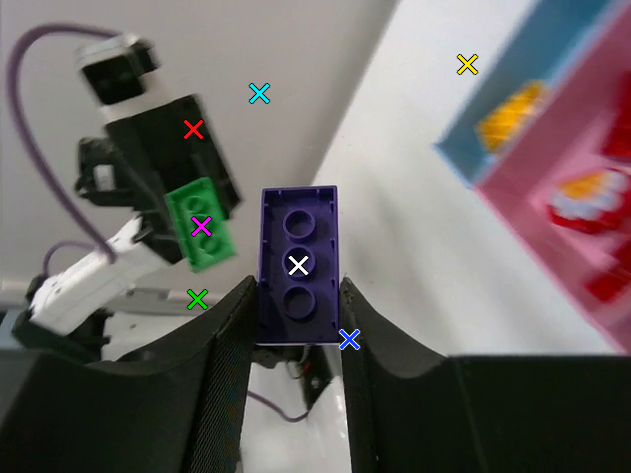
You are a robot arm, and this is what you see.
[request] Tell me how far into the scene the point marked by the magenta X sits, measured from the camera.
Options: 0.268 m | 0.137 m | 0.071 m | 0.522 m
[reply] 0.268 m
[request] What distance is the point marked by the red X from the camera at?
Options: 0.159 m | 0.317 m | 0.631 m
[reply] 0.317 m
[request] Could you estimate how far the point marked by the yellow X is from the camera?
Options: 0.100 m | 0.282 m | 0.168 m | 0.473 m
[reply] 0.473 m
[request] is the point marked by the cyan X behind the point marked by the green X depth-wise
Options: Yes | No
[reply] No
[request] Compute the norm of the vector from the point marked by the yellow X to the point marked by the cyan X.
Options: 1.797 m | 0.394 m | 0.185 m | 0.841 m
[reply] 0.394 m
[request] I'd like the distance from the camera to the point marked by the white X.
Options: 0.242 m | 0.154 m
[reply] 0.154 m
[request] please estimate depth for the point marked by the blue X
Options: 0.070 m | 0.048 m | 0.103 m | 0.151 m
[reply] 0.103 m
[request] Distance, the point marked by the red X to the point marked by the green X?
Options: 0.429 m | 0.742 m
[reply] 0.742 m
